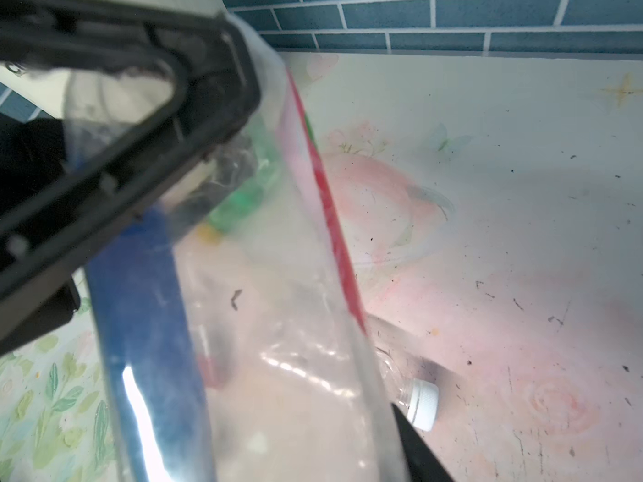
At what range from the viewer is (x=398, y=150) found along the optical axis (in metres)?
0.366

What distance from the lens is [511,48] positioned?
392 mm

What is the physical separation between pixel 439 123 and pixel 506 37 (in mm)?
127

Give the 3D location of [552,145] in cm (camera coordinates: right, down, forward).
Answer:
(21.3, -8.4, 31.6)

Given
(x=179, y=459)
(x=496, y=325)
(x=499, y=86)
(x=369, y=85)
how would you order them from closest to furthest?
(x=179, y=459) → (x=496, y=325) → (x=499, y=86) → (x=369, y=85)

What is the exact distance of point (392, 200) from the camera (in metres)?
0.343

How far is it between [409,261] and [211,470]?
0.276m

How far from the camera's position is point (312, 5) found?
452 millimetres

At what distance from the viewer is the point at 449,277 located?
296mm

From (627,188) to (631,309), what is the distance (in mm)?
96

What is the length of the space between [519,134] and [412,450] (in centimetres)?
33.9

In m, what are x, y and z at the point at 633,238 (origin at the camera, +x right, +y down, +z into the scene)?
(0.240, -0.003, 0.268)

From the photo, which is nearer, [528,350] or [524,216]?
[528,350]

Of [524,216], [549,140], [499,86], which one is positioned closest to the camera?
[524,216]

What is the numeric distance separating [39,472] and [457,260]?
0.543 meters

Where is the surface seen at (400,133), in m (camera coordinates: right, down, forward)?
(0.089, -0.117, 0.375)

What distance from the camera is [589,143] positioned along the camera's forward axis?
0.307m

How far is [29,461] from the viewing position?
0.359 metres

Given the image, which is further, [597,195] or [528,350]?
[597,195]

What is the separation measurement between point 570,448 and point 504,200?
0.185 meters

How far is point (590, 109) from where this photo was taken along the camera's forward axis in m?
0.318

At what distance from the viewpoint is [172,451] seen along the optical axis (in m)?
0.058

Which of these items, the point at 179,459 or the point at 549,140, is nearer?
the point at 179,459
